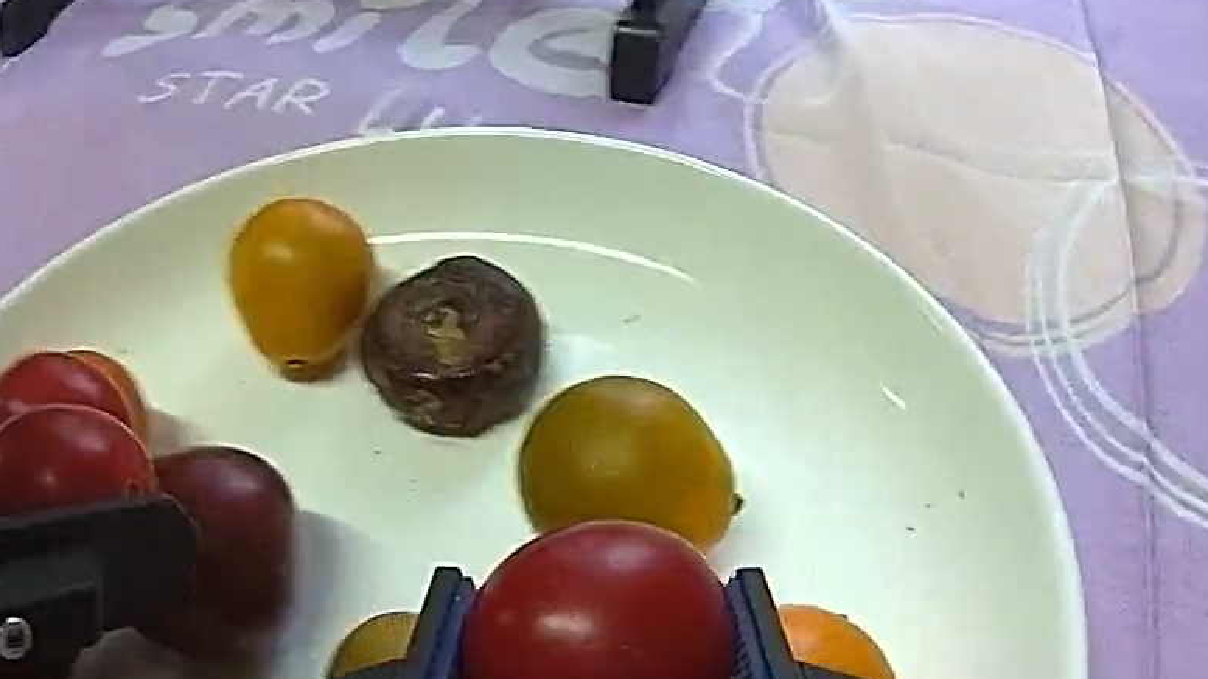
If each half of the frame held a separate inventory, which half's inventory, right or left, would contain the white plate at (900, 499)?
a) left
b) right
b) right
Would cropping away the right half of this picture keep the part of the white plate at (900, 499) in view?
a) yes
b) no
b) no
